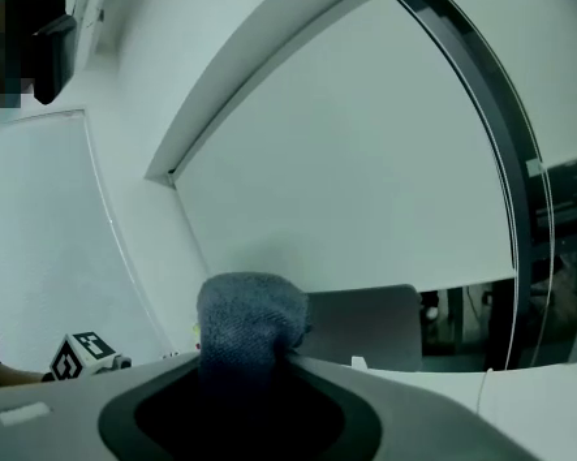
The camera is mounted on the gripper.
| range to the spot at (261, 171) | 71.5 cm |
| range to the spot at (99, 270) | 67.6 cm |
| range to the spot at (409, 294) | 35.3 cm |
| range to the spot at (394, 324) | 38.2 cm |
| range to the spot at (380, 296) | 38.5 cm |
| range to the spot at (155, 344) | 76.4 cm |
